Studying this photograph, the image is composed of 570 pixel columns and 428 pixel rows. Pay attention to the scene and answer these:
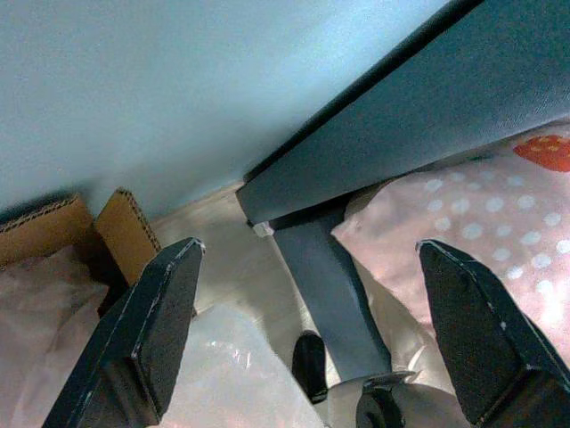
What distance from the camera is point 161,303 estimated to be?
0.08m

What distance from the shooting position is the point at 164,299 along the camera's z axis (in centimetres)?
7.9

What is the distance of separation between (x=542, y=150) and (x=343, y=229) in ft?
0.72

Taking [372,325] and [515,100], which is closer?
[515,100]

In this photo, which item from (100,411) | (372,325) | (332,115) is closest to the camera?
(100,411)

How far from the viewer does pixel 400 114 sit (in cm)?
28.2

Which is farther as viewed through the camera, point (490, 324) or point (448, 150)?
point (448, 150)

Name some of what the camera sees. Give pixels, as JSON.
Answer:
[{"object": "cardboard box", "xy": [107, 232]}]

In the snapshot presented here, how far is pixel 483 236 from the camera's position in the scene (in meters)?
0.32

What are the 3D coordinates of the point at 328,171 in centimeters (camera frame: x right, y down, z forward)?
(4.5, -4.6, 39.9)

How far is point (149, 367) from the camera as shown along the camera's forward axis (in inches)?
2.82

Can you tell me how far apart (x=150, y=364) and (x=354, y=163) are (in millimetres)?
318

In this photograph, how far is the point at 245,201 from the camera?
26.67 inches

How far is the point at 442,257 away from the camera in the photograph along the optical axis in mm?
100

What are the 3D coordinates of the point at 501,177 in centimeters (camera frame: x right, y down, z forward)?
(20.7, -3.4, 34.7)

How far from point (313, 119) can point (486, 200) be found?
0.587ft

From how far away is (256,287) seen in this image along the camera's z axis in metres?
0.72

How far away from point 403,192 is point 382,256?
6.6 cm
